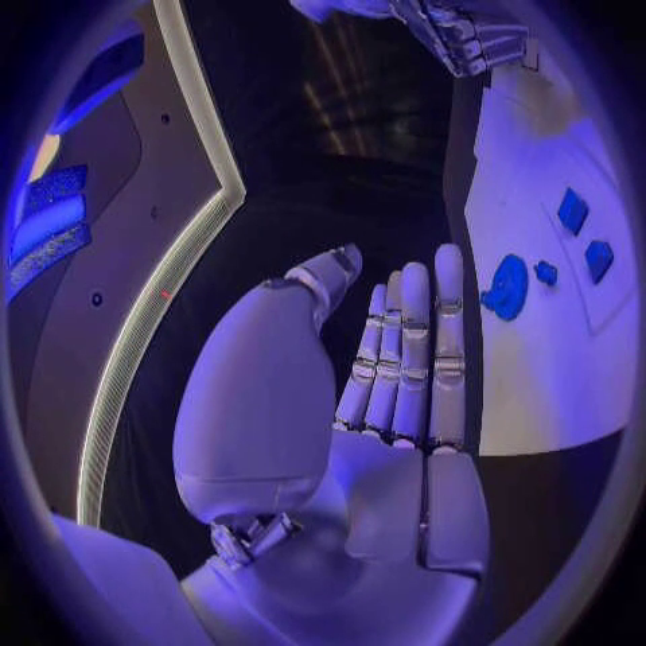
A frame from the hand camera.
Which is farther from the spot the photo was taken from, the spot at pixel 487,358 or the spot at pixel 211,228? the spot at pixel 211,228
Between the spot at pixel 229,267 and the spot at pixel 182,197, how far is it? approximately 621 mm
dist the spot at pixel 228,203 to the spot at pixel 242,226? approximately 298 mm
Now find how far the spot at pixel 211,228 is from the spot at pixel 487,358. approximately 1460 mm
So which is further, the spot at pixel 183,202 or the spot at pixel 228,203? the spot at pixel 228,203
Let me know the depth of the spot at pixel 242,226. approximately 1022 mm
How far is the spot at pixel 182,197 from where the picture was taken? approximately 911 mm
